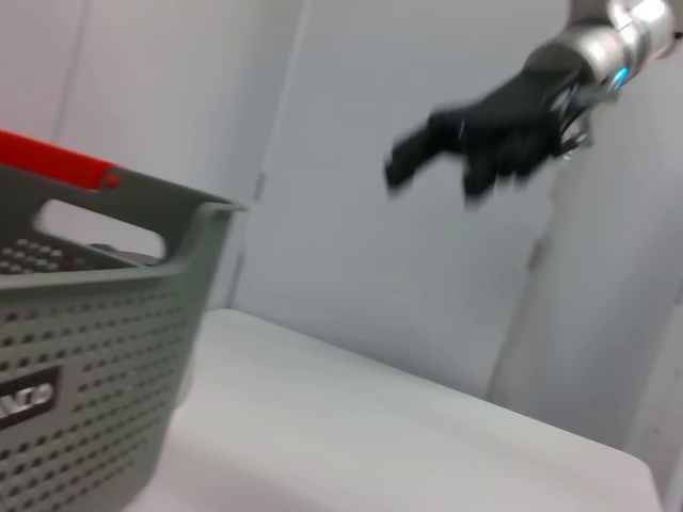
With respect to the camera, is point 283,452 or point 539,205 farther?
point 539,205

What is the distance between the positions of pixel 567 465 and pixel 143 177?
51.2 cm

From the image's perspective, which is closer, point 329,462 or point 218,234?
point 218,234

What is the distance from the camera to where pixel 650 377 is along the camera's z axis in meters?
0.830

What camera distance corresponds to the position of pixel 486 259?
0.868 meters

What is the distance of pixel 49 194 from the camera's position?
481 millimetres

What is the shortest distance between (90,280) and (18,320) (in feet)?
0.104

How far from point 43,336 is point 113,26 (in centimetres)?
41.4

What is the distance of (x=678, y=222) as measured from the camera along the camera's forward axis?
812 millimetres

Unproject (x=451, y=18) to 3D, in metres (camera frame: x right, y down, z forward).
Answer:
(0.154, -0.320, 0.866)

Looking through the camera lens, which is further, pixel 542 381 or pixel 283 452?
pixel 542 381

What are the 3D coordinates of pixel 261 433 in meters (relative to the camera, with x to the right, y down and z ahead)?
(-0.063, 0.149, 0.560)

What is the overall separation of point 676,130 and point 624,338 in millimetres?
267

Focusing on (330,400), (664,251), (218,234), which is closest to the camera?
(218,234)

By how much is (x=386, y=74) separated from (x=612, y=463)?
1.836 feet

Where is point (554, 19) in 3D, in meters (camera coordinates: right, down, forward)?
(0.279, -0.307, 0.834)

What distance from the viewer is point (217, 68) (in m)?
0.762

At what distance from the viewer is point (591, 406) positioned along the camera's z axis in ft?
2.785

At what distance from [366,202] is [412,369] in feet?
0.793

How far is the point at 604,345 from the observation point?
2.760 feet

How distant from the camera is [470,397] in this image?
833 millimetres

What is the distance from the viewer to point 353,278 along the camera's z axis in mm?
915

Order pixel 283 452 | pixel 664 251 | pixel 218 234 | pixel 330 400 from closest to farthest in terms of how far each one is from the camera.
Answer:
pixel 218 234, pixel 283 452, pixel 330 400, pixel 664 251
